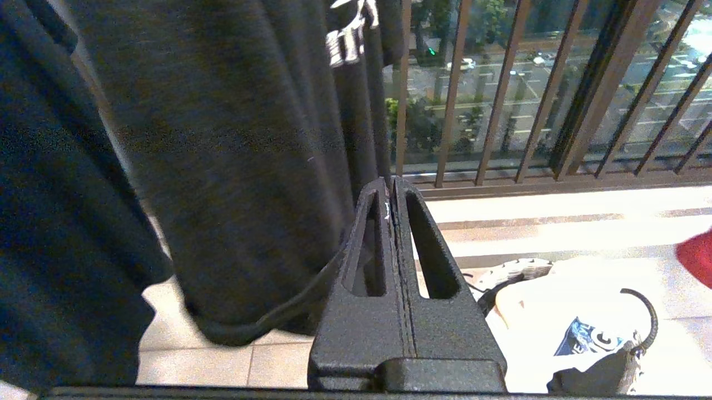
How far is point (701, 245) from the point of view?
42.45 inches

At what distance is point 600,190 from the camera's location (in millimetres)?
1126

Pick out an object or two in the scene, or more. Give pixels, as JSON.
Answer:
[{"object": "white T-shirt", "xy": [562, 311]}]

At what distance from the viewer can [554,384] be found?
2.397 feet

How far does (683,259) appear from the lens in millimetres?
1125
